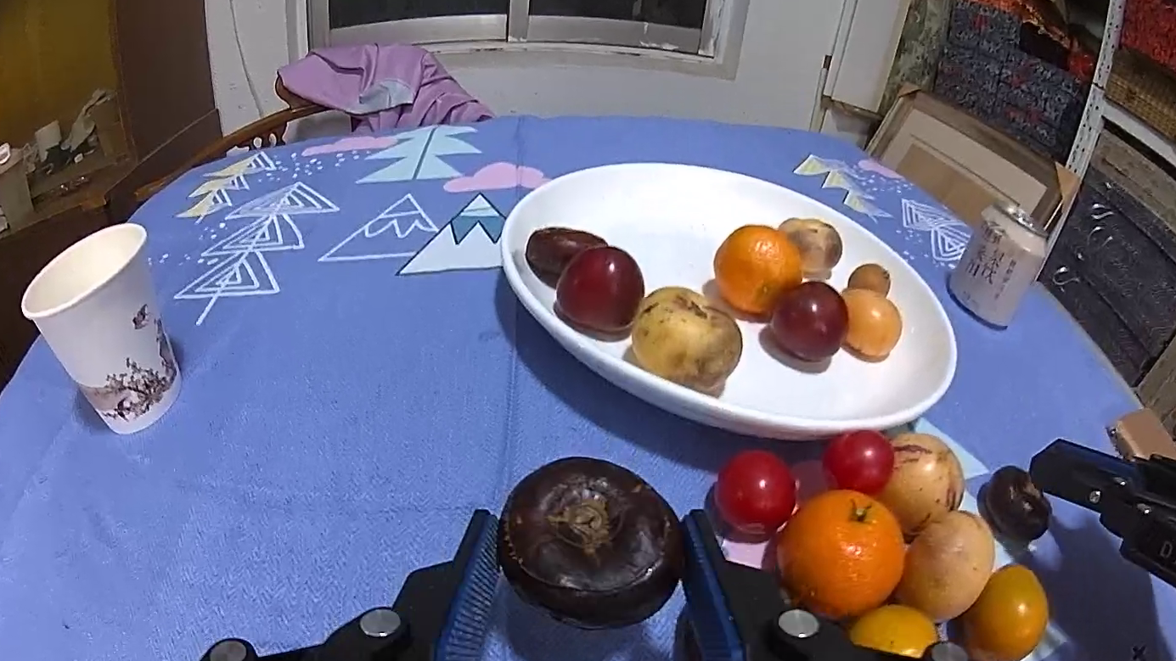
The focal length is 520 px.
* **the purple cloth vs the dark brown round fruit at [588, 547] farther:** The purple cloth.
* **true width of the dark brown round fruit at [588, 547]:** 41 millimeters.
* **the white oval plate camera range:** 343 millimeters.
